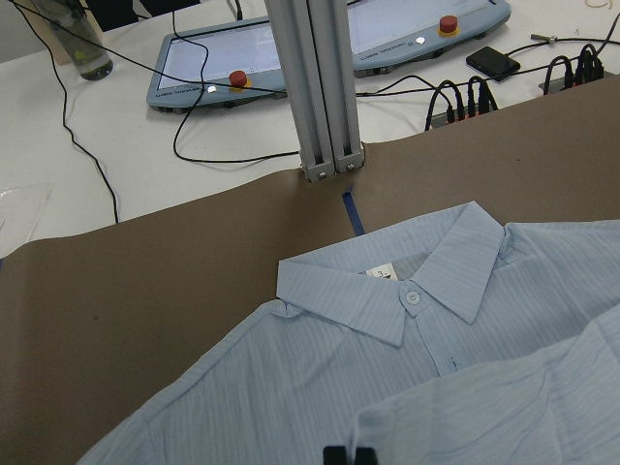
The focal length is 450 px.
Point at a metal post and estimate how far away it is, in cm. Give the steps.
Location: (316, 87)
Edges: (287, 91), (353, 76)
Apparent size = sqrt((353 - 287)^2 + (91 - 76)^2) = 68 px
Physical size: about 6.1 cm
Distance from the camera = focal length * physical size / apparent size = 450 * 6.1 / 68 = 40.4 cm
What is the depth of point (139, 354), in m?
0.414
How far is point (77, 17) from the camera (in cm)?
82.6
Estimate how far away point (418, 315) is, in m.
0.391
